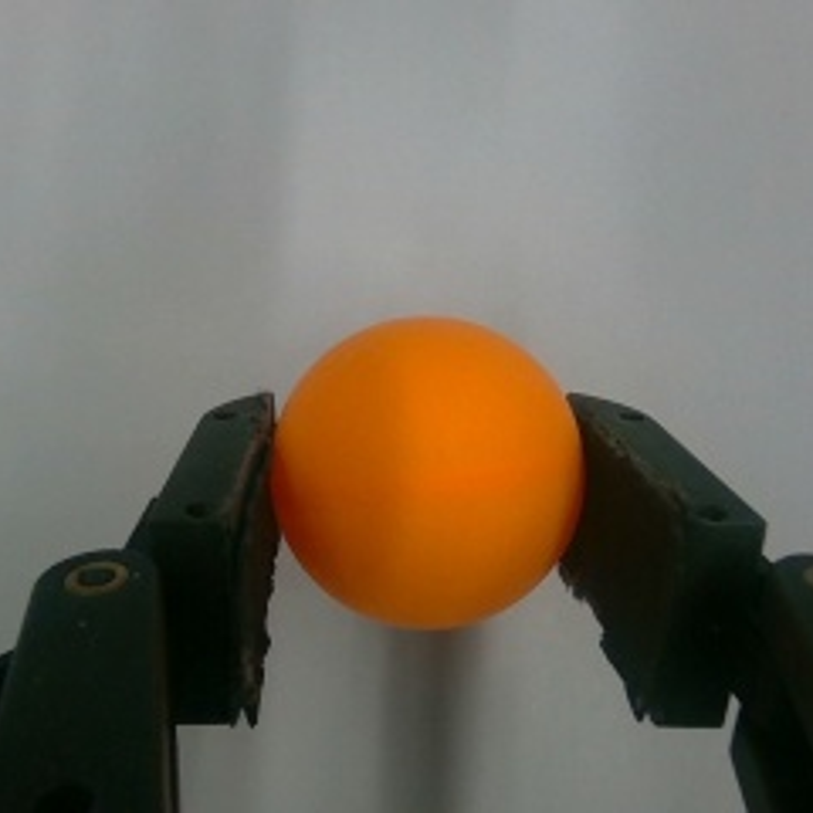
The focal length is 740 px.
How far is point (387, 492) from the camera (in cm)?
7.3
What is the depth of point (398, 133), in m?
0.148
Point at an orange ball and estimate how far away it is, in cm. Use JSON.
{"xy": [428, 469], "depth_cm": 7.3}
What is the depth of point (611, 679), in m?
0.137
